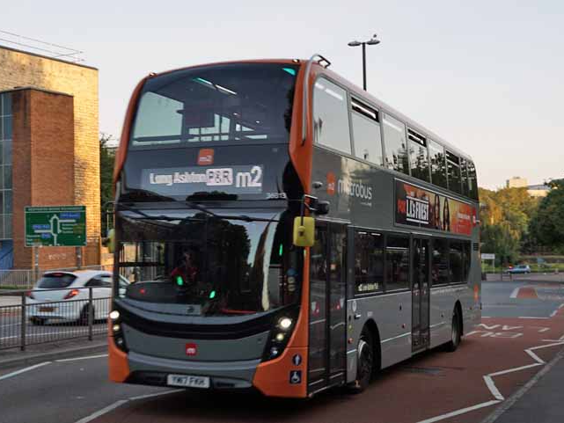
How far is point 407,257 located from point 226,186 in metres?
5.12

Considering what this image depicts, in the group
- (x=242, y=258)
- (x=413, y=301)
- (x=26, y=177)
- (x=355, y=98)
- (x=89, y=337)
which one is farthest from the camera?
(x=26, y=177)

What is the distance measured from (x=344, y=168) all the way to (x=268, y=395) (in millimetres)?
3233

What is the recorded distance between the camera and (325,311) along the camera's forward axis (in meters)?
9.99

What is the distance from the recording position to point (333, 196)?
34.0 feet

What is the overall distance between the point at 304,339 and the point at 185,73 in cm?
354

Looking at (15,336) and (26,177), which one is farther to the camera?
(26,177)

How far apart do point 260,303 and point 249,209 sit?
1.05 m

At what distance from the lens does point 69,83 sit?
56280 mm

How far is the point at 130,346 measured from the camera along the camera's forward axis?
9599mm

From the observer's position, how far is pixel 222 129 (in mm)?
9709

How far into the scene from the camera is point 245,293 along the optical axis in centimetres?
916

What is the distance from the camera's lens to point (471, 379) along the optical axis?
13331 millimetres

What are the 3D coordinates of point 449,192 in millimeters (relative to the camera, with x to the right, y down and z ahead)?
(3324, -385, 16915)

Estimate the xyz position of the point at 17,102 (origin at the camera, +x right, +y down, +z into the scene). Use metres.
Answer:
(-15.87, -6.54, 50.56)

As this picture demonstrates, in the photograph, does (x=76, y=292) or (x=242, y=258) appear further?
(x=76, y=292)

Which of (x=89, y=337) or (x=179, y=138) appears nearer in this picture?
(x=179, y=138)

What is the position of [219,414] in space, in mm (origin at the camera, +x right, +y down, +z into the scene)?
(-724, 2354, 9810)

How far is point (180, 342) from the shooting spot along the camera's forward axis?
9.27 m

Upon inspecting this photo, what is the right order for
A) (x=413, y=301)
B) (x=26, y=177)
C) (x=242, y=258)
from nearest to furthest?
1. (x=242, y=258)
2. (x=413, y=301)
3. (x=26, y=177)

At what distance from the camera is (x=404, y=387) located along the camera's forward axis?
12.4 m

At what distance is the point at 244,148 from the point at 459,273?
9.43 metres

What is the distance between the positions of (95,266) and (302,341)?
147 ft
